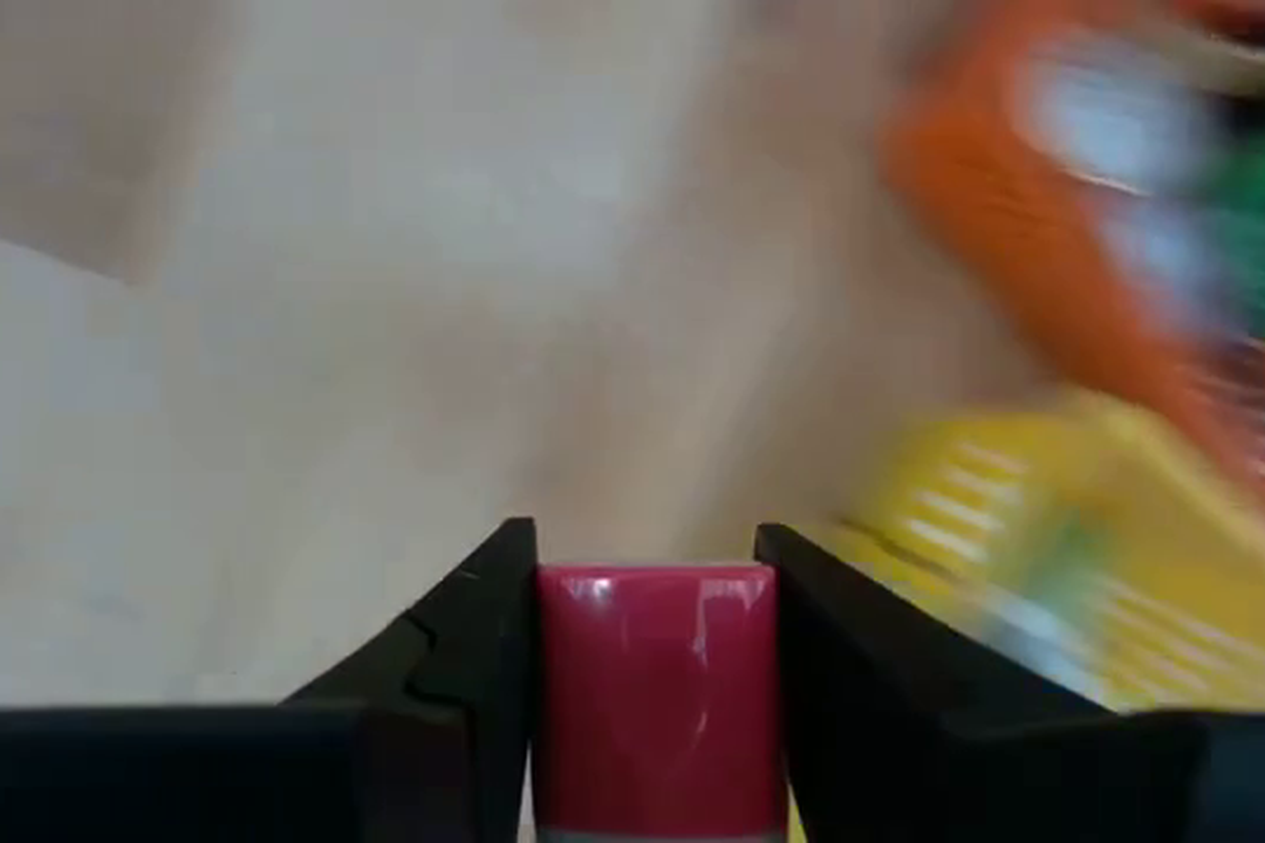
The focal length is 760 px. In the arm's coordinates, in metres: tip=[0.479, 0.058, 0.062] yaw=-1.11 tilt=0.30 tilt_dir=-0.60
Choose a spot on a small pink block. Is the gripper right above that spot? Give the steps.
Small pink block: at (657, 687)
Going straight down, the gripper lands at: (649, 554)
Gap right in the picture ≈ -0.009 m
Gap up in the picture ≈ -0.003 m
Picture right, in the arm's axes = (cos(yaw), sin(yaw)) = (cos(-1.11), sin(-1.11)) = (0.445, -0.896)
Picture up, in the arm's axes = (-sin(yaw), cos(yaw)) = (0.896, 0.445)
Move = gap right · picture right + gap up · picture up = -0.009 · (0.445, -0.896) + (-0.003) · (0.896, 0.445) = (-0.007, 0.007) m
Goal = tip + move = (0.479, 0.058) + (-0.007, 0.007) = (0.472, 0.065) m
Length of the move = √((-0.007)² + 0.007²) = 0.010 m
Lined up (within 0.02 m)? 0.010 < 0.02, so yes
